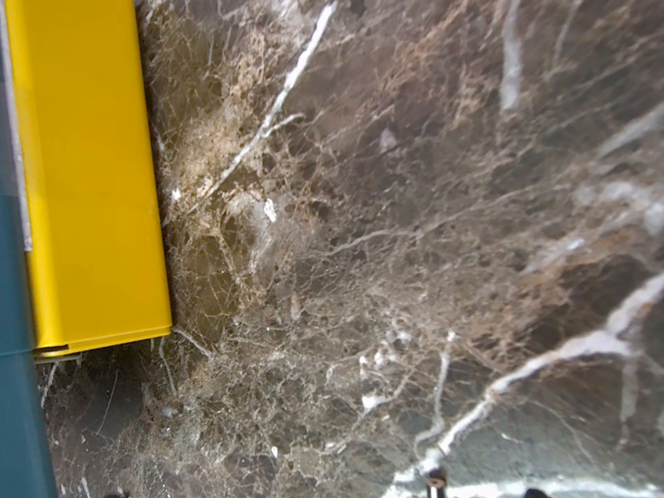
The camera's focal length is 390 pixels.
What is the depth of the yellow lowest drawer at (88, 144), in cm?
21.2
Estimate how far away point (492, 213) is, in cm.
14.1
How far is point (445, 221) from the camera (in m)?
0.151
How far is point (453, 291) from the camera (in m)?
0.151
